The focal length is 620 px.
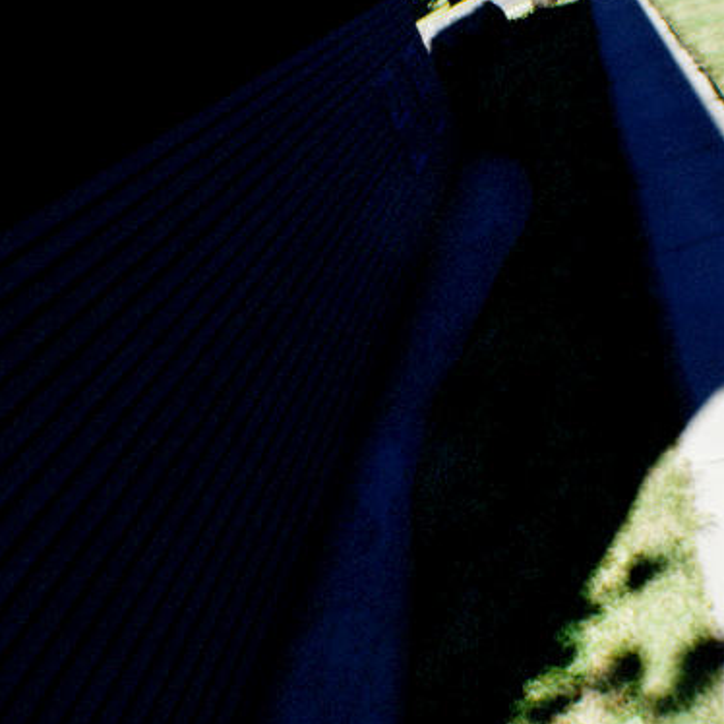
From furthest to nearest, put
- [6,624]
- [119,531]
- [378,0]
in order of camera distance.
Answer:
[378,0], [119,531], [6,624]

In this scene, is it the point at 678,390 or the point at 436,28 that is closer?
the point at 678,390

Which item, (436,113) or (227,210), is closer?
(227,210)

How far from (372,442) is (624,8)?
11.8 meters

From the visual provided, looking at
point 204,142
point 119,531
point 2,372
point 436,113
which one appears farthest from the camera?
point 436,113

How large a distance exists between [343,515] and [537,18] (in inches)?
685

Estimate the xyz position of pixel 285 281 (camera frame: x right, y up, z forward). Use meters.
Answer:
(-0.74, 0.82, 6.23)

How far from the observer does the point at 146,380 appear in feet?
14.7

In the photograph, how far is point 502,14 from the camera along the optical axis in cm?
1865

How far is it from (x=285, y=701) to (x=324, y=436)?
231cm

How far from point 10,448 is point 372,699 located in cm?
274

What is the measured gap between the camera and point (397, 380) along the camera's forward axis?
7277mm

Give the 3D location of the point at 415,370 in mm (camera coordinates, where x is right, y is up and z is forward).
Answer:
(649, -85, 7253)

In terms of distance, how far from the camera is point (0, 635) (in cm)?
337

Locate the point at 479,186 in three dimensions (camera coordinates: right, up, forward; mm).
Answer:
(2219, 3300, 11281)

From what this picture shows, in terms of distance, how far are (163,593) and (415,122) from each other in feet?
29.8

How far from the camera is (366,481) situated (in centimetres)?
609

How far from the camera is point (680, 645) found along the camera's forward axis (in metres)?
2.43

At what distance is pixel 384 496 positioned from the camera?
19.0ft

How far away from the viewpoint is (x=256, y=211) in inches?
239

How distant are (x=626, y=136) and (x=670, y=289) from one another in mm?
3492

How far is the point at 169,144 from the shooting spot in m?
5.25

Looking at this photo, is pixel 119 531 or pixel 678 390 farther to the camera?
pixel 119 531
